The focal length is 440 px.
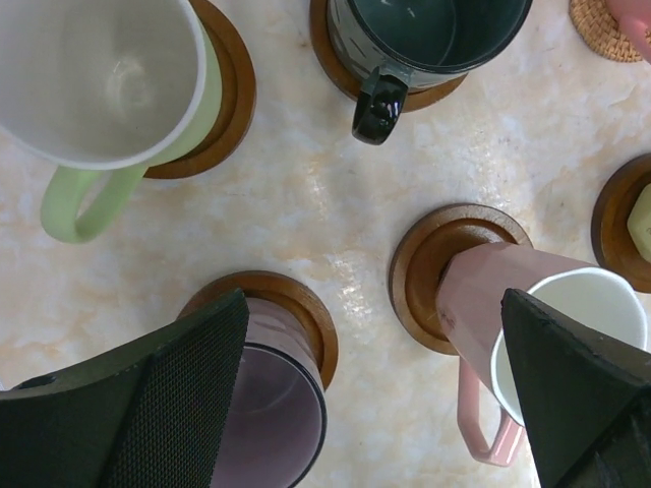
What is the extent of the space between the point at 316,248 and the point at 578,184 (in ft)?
0.650

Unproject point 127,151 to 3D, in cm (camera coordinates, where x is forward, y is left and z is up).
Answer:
(19.1, 8.1, 3.8)

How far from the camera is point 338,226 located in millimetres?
296

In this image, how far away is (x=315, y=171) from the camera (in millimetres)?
288

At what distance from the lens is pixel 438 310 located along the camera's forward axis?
281 mm

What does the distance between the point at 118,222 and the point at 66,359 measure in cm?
9.4

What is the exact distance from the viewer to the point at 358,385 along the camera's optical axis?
31.7 cm

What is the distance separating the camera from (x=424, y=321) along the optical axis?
0.992 feet

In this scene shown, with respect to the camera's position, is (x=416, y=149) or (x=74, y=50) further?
(x=416, y=149)

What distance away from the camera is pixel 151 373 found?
0.089 meters

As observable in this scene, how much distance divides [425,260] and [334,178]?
0.273 feet

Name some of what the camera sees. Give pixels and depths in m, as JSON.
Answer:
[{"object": "dark green cup", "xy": [424, 31], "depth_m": 0.268}, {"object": "mauve cup", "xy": [261, 407], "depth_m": 0.299}, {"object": "light pink cup", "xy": [480, 293], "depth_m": 0.222}, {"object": "yellow-green cup", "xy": [89, 81], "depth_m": 0.227}]

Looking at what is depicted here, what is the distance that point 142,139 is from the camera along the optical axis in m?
0.271

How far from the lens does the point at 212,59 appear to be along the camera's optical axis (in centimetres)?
17.7

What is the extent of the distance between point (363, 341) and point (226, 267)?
10.7 cm

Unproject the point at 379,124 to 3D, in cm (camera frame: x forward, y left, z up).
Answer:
(20.3, -2.6, 5.6)

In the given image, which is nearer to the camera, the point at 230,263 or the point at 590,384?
the point at 590,384

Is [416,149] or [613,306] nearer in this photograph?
[613,306]
